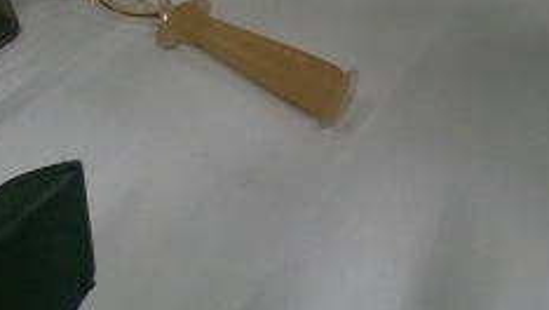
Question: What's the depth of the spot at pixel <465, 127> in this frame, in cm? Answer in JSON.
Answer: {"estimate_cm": 18.1}

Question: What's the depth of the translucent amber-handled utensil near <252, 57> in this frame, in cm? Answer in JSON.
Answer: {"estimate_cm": 18.4}

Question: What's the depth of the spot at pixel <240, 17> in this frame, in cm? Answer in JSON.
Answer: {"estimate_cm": 21.7}

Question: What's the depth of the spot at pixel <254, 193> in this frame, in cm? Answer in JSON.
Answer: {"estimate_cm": 16.0}

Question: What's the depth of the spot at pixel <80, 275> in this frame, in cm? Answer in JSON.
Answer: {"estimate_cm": 8.8}

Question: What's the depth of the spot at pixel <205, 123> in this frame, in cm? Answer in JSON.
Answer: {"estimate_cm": 17.8}

